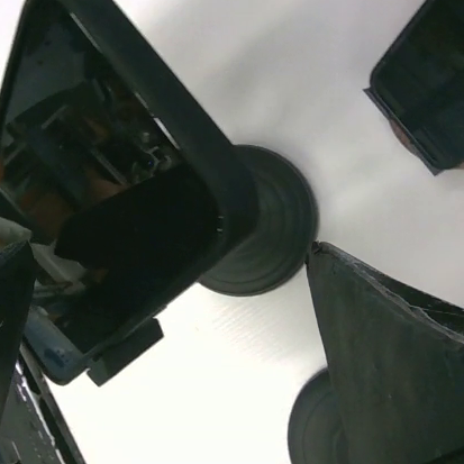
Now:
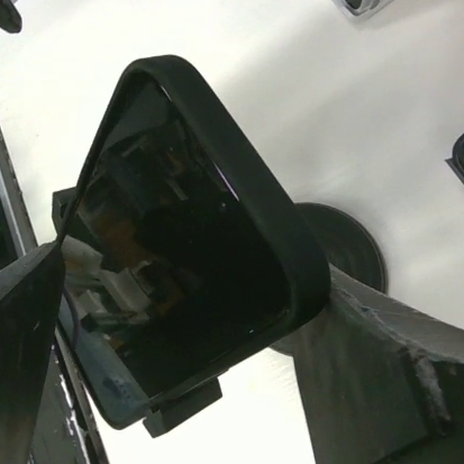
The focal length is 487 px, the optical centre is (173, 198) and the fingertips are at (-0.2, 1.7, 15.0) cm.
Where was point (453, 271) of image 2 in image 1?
[378, 199]
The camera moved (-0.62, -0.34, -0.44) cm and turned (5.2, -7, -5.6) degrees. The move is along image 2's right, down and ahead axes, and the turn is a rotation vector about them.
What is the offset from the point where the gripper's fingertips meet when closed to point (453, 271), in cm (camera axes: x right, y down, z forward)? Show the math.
In image 1: (378, 199)
Lens distortion: small
Corrected for the turn = (378, 199) rotated by (-5.2, 7, 5.6) degrees = (450, 269)
Parallax in x = 450 - 453 = -3 px, too small to triangulate
Estimated depth ≈ 31.7 cm
Right of the camera ≈ 18.4 cm
Down from the camera ≈ 4.8 cm
Offset = (right, down, depth) - fingertips = (18.4, 4.8, 31.7) - (-0.2, 1.7, 15.0) = (18.6, 3.1, 16.7) cm
Between the fingers? no
